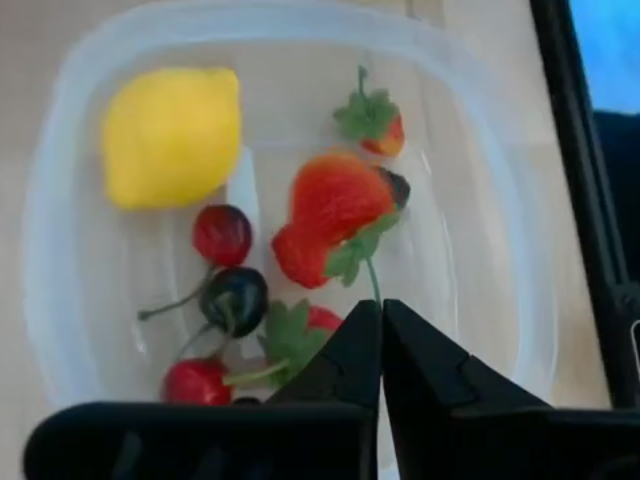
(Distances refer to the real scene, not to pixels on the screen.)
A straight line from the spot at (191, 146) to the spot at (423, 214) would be 11.9 centimeters long.
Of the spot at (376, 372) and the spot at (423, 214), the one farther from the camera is the spot at (423, 214).
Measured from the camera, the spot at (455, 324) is 20.7 centimeters away.
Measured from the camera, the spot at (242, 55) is 19.9 centimeters away.
